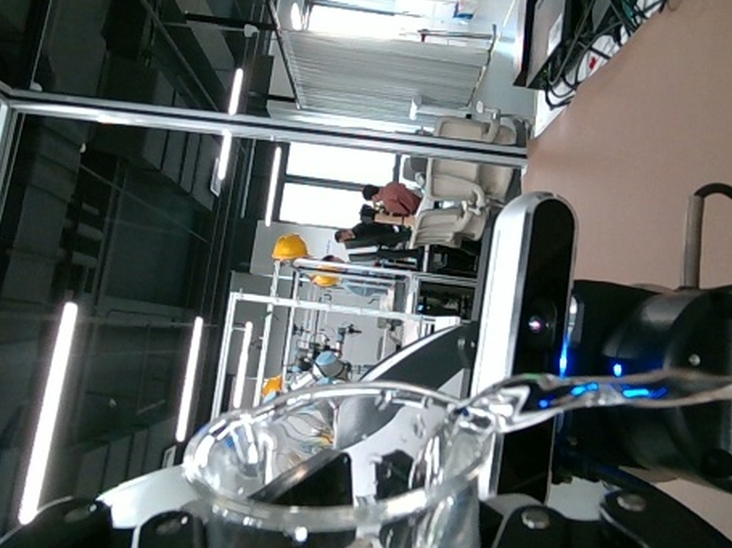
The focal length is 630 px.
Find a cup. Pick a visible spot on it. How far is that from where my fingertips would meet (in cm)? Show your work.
Where the fingertips would meet: pixel (368, 458), depth ≈ 16.4 cm
Cup: pixel (375, 463), depth ≈ 13.6 cm
Forward = object depth − fingertip depth = 13.6 − 16.4 = -2.8 cm
Right of the fingertips ≈ 0.4 cm
Down from the fingertips ≈ -0.9 cm
Total distance = √(forward² + right² + down²) = √((-2.8)² + 0.4² + (-0.9)²) = 3.0 cm
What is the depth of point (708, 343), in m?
0.185
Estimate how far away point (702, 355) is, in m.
0.186
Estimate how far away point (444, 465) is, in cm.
12.6
